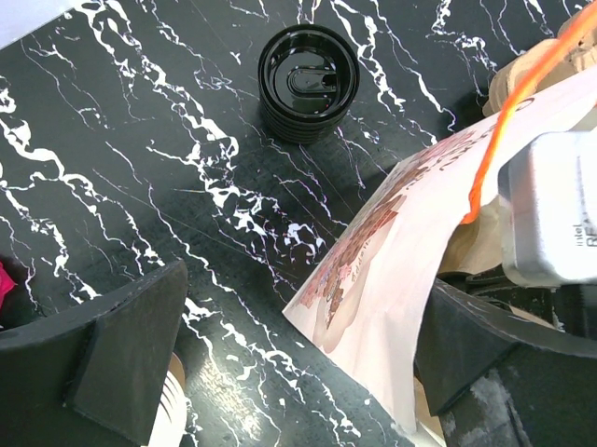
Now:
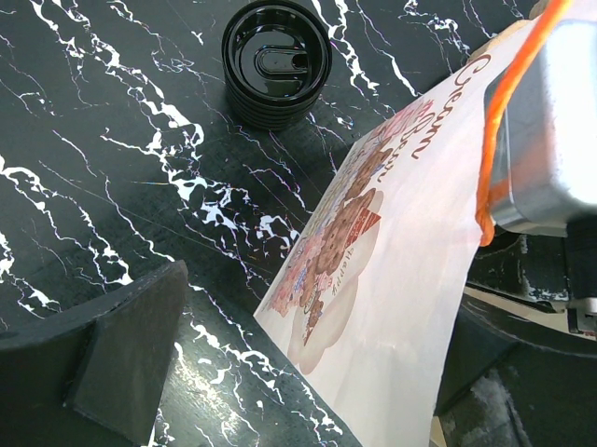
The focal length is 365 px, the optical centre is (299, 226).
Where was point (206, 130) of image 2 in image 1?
[241, 143]
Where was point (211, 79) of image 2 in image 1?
[247, 96]
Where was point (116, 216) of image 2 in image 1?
[157, 220]
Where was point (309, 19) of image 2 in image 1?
[339, 41]
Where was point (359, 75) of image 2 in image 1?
[386, 92]
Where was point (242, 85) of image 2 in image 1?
[275, 102]
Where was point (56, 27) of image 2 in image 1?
[112, 50]
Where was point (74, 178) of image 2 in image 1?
[122, 185]
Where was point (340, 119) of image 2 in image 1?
[366, 134]
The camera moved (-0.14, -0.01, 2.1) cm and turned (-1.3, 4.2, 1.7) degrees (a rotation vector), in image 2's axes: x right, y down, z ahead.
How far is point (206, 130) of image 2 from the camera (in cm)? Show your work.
Same point in image 1: (241, 143)
Lens distortion: small
With the camera's turn undone = (241, 143) rotated by (1.3, -4.2, -1.7) degrees = (210, 135)
Disparity in y = 135 - 130 = 5 px, too small to triangulate
Depth by eye: about 35.3 cm
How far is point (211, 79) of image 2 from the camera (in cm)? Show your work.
Same point in image 1: (247, 96)
Lens distortion: small
With the camera's turn undone = (247, 96) rotated by (1.3, -4.2, -1.7) degrees = (215, 87)
Disparity in y = 87 - 79 = 8 px, too small to triangulate
Depth by eye: about 35.7 cm
